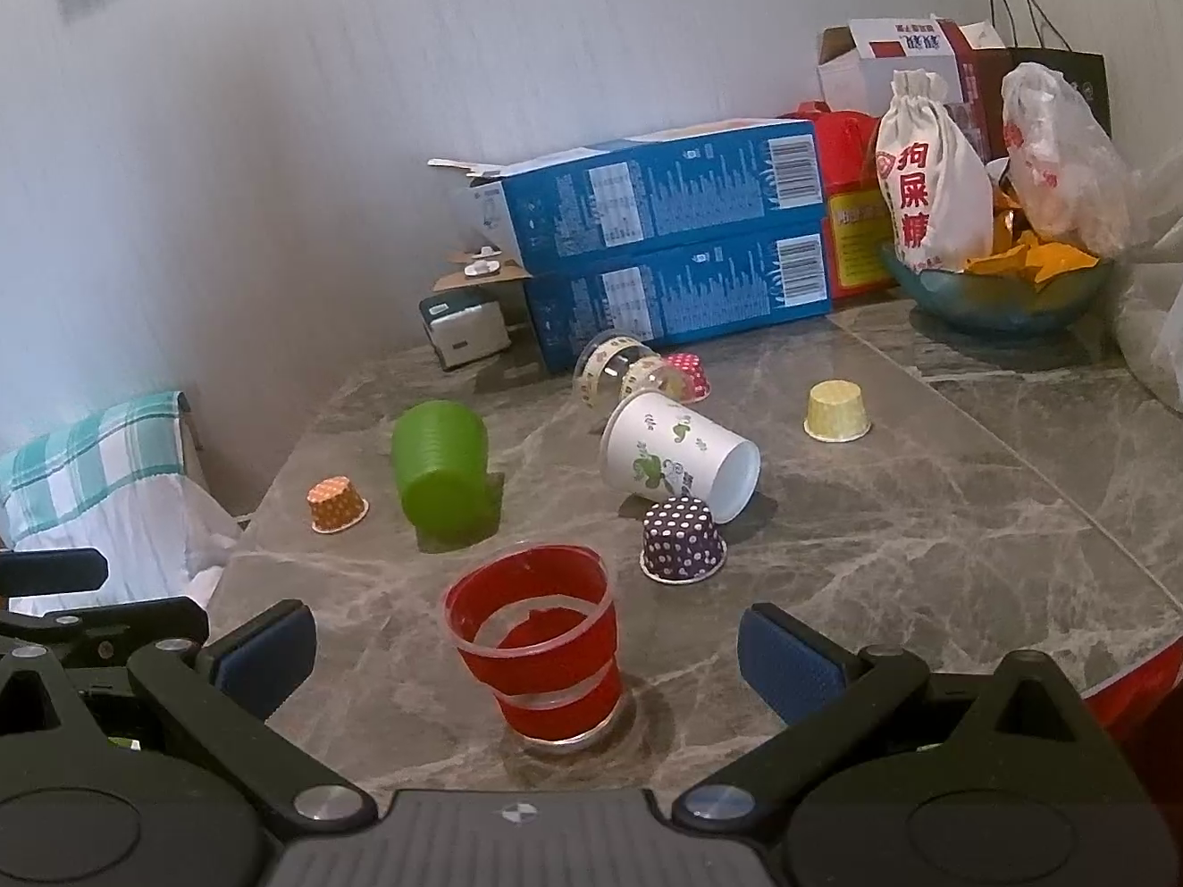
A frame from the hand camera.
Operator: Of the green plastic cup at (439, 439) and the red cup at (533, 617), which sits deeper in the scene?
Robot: the green plastic cup
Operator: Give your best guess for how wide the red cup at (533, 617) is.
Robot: 0.060 meters
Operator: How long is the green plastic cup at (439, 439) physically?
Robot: 0.102 meters
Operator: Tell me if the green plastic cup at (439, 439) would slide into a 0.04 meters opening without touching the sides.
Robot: no
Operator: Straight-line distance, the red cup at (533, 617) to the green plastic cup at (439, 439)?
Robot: 0.203 meters
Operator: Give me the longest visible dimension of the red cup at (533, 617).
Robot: 0.087 meters
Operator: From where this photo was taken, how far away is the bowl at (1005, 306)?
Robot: 0.434 meters
